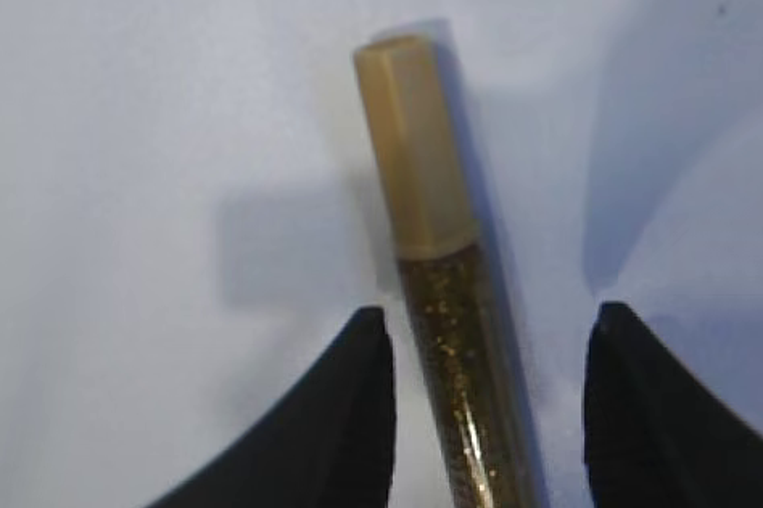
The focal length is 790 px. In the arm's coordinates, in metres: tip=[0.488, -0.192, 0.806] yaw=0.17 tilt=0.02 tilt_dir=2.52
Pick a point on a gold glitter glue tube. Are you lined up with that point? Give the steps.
Gold glitter glue tube: pixel (449, 340)
Where the gripper would land: (485, 316)
Offset right in the picture ≈ -0.006 m
Offset up in the picture ≈ -0.003 m
Picture right, in the arm's axes = (cos(yaw), sin(yaw)) = (cos(0.17), sin(0.17)) = (0.986, 0.169)
Picture up, in the arm's axes = (-sin(yaw), cos(yaw)) = (-0.169, 0.986)
Move = offset right × picture right + offset up × picture up = -0.006 × (0.986, 0.169) + (-0.003) × (-0.169, 0.986) = (-0.005, -0.004) m
Target = tip + move = (0.488, -0.192) + (-0.005, -0.004) = (0.483, -0.196) m
Length of the move = √((-0.005)² + (-0.004)²) = 0.006 m
Lined up (within 0.02 m)? 0.006 < 0.02, so yes
